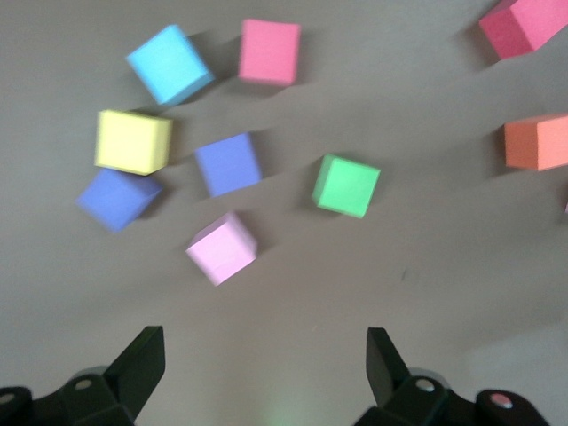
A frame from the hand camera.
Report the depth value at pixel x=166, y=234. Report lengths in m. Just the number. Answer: 0.488
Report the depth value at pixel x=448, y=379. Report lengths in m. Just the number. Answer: 0.585
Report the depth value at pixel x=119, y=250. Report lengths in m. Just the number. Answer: 0.490
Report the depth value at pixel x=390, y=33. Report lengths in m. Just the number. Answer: 0.433
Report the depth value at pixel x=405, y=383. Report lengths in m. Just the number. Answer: 0.107
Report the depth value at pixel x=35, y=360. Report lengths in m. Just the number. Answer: 0.530
